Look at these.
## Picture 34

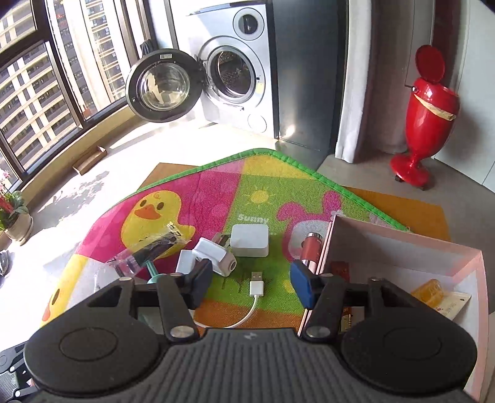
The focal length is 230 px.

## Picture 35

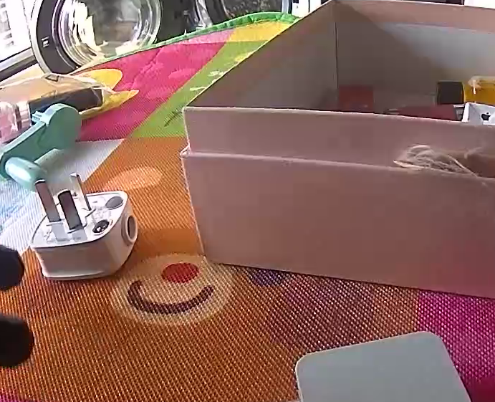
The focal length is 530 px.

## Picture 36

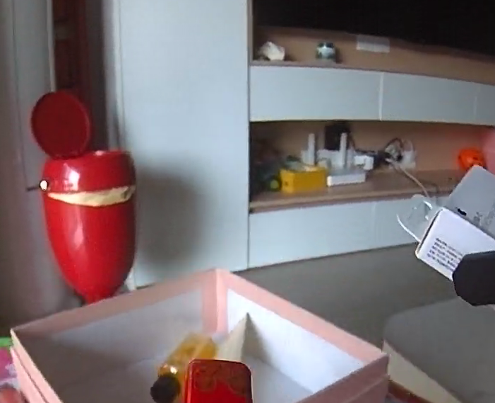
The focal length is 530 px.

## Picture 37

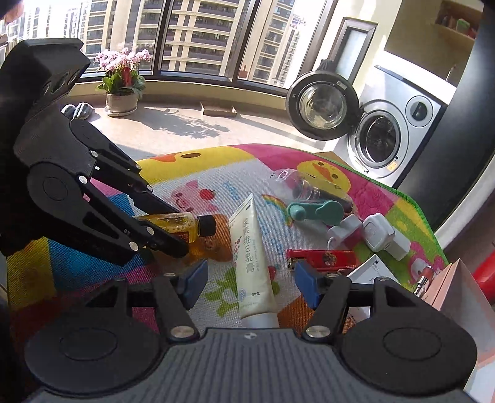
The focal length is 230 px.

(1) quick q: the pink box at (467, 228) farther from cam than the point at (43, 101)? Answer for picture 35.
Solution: Nope.
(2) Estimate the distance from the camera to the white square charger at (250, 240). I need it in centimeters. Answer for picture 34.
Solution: 26.0 cm.
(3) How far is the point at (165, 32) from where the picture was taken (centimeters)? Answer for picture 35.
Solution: 164.6 cm.
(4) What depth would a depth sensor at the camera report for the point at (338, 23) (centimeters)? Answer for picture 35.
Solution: 34.0 cm.
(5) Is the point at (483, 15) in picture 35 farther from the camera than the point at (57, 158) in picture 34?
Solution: Nope.
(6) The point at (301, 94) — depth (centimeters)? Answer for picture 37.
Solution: 137.3 cm.
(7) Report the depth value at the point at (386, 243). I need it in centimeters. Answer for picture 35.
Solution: 18.5 cm.
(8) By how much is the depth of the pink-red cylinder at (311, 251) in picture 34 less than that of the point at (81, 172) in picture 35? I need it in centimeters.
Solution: 7.5 cm.
